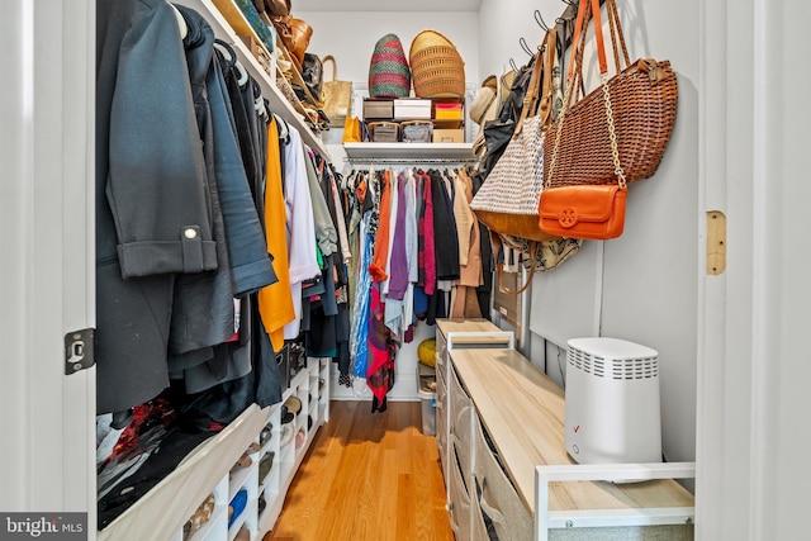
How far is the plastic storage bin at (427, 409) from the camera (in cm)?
224.8
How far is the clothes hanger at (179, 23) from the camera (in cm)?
67.6
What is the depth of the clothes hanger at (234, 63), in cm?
91.2
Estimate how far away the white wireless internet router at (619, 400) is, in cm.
61.1
